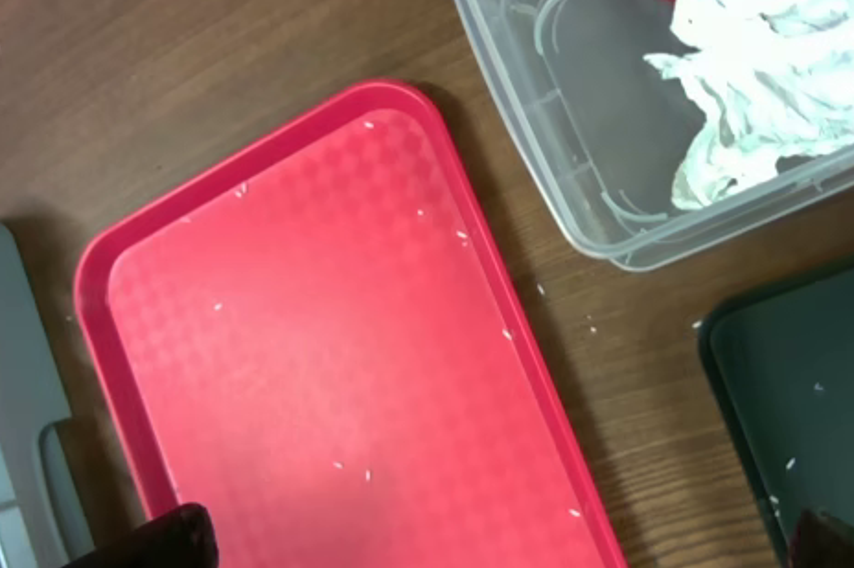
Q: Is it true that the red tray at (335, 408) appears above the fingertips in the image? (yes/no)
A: Yes
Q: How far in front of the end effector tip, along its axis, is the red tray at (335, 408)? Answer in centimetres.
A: 25.5 cm
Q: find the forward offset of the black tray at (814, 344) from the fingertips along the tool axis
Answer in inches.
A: 8.4 in
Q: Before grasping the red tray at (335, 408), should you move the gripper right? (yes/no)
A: No
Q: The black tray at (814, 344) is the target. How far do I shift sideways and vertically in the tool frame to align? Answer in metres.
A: Right: 0.167 m and down: 0.075 m
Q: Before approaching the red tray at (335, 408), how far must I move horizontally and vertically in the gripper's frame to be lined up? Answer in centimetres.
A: Left: 10.9 cm and down: 14.4 cm
